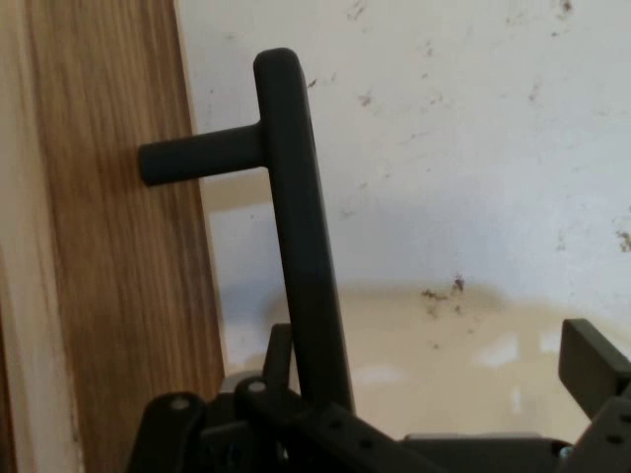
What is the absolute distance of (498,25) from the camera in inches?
9.40

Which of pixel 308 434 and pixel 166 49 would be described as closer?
pixel 308 434

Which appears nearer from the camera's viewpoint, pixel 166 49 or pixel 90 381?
pixel 90 381

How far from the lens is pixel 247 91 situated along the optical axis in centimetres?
25.9

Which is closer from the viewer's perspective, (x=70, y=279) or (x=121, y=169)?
(x=70, y=279)

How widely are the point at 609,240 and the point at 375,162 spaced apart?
0.094 metres

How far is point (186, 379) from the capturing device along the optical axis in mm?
218

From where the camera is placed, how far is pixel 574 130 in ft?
0.758

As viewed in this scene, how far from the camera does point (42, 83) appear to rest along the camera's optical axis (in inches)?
6.25

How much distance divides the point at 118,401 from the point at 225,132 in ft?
0.285

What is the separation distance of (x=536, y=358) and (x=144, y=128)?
0.171m

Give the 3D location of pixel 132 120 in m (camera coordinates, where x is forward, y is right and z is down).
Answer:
(0.207, -0.063, -0.040)

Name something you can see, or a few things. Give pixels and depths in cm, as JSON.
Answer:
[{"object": "handle", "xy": [301, 246], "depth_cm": 17.4}]

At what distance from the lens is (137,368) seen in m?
0.184

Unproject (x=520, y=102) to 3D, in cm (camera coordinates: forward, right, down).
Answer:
(23.6, 8.0, -5.2)

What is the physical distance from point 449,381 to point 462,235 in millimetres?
59

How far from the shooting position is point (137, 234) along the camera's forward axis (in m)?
0.197

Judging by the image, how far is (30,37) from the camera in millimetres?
157
